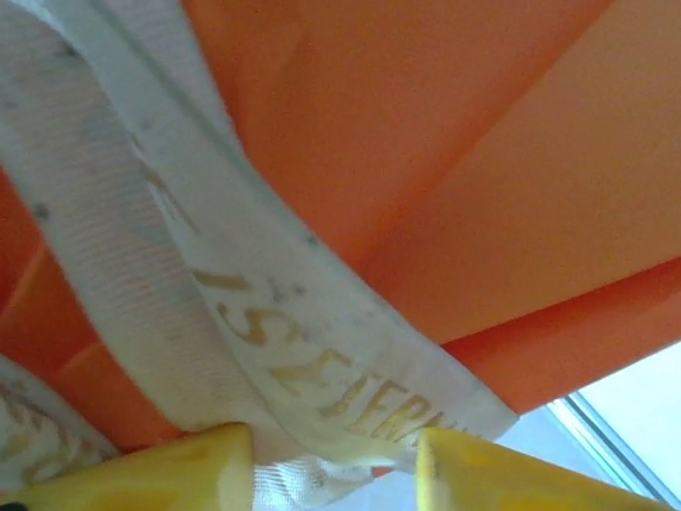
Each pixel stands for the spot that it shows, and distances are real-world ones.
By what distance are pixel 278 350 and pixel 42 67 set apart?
0.152 ft

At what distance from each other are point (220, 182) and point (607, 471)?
75.2 cm

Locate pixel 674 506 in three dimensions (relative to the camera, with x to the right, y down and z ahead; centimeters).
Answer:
(39.7, 29.8, 63.6)

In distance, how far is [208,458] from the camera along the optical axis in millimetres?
76

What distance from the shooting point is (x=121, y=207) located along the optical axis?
72mm

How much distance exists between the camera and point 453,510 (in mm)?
68

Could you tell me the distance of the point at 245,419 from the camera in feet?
0.29

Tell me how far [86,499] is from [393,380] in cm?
4.6

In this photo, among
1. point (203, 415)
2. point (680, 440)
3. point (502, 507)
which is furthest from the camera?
point (680, 440)

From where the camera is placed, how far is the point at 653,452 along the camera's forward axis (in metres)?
0.64

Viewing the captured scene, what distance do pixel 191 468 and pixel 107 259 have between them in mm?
30

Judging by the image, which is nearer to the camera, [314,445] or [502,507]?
[502,507]

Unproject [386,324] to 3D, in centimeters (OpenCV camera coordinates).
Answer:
(0.7, 1.0, 8.2)

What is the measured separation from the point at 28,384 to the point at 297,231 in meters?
0.05

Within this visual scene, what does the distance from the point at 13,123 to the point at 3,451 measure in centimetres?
4.4

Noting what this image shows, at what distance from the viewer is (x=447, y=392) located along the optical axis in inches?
3.66

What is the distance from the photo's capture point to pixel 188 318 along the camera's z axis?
7.8 centimetres

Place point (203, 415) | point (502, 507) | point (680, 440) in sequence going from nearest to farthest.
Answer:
1. point (502, 507)
2. point (203, 415)
3. point (680, 440)

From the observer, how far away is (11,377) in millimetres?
78

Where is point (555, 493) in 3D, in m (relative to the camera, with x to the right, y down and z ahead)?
(0.028, 0.031, 0.069)

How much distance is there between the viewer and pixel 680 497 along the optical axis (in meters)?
0.63

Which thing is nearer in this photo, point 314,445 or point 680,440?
point 314,445

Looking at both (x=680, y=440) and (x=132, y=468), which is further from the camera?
(x=680, y=440)
